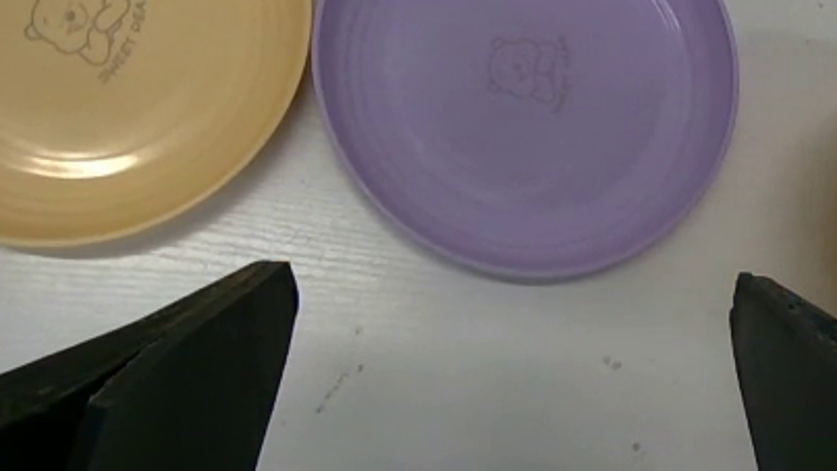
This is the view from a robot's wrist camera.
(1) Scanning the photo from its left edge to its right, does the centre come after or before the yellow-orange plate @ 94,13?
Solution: After.
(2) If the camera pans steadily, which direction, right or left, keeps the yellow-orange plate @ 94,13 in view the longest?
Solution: Left.
